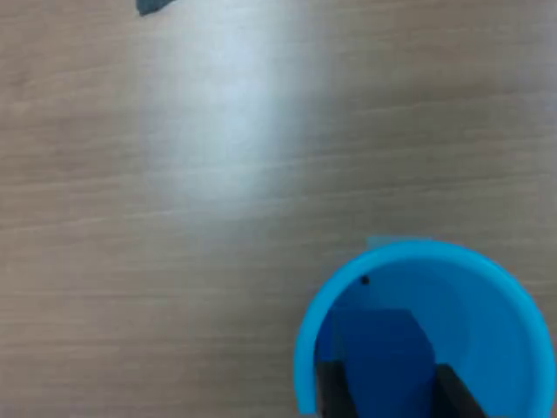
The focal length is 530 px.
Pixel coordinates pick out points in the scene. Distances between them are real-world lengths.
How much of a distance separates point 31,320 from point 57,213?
5.8 centimetres

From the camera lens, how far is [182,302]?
0.939 feet

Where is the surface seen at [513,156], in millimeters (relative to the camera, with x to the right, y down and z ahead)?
(125, -29, 285)

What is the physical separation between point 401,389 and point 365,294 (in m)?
0.137

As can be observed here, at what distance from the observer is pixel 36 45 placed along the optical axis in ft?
0.986

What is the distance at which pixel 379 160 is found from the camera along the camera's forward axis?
0.288 metres

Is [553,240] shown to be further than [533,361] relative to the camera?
Yes

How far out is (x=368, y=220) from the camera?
28.6 cm

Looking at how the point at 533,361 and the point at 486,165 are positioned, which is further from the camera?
the point at 486,165

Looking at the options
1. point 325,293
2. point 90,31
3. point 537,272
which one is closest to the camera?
point 325,293

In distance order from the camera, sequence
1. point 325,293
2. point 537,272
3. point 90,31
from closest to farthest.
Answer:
point 325,293, point 537,272, point 90,31

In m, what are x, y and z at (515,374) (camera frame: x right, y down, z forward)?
(0.101, 0.070, 0.228)

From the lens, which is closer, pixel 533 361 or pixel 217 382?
pixel 533 361

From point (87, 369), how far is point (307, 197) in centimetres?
14.9

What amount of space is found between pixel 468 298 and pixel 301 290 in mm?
83

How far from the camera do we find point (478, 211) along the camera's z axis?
11.16 inches

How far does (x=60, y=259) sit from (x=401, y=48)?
218 millimetres

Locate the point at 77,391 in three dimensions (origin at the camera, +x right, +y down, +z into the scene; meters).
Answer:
(-0.106, 0.096, 0.285)

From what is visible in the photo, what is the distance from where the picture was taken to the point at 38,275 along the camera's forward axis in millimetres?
291

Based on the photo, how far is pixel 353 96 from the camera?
0.291m

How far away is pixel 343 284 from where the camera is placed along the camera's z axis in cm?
21.0

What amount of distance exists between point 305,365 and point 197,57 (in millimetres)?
177

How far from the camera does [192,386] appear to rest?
0.283m
